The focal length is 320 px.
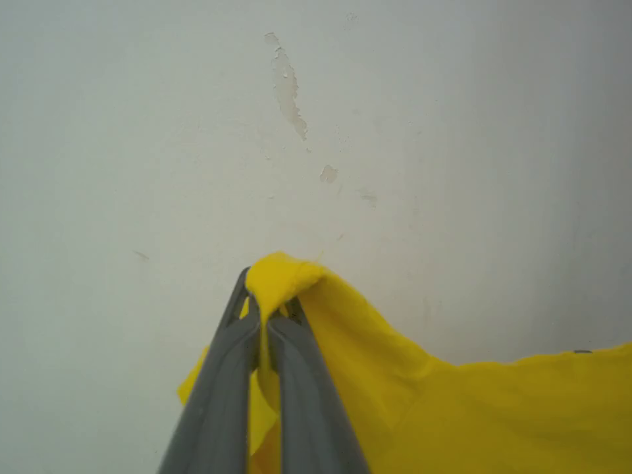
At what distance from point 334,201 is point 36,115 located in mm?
314

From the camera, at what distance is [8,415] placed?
28.4 centimetres

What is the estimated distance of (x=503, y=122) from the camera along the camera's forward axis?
40.6 centimetres

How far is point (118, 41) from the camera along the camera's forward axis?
0.29 meters

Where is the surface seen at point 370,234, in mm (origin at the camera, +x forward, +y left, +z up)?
(373, -59, 3)

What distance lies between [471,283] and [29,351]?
0.49 m

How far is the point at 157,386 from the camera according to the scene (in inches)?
12.73

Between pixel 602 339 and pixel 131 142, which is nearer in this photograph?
pixel 131 142

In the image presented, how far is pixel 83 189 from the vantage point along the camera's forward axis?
0.29 metres

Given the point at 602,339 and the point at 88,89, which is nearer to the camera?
the point at 88,89

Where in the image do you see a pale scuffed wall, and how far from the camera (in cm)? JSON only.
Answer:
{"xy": [118, 164], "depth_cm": 30.2}

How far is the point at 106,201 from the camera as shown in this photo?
30.2cm

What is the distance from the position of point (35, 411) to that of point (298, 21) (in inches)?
19.12

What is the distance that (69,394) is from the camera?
11.81 inches

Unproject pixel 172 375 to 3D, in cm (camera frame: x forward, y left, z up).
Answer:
(32.7, 15.0, -14.5)

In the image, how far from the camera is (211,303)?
0.34m

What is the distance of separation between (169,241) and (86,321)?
0.383 feet

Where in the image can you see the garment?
(447,408)
